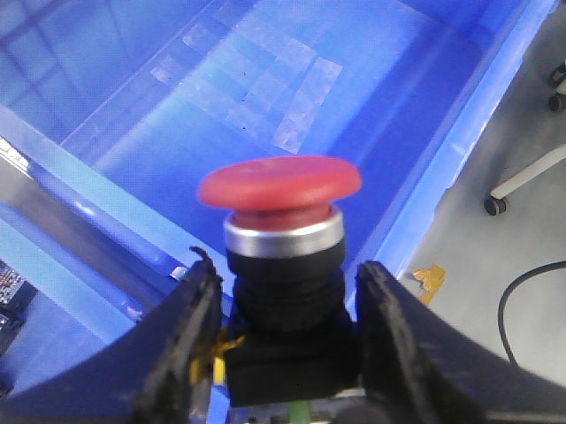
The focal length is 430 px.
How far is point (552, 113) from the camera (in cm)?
145.7
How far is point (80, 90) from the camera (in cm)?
40.0
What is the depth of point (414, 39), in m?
0.51
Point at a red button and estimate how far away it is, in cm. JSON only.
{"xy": [274, 193], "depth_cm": 8.5}
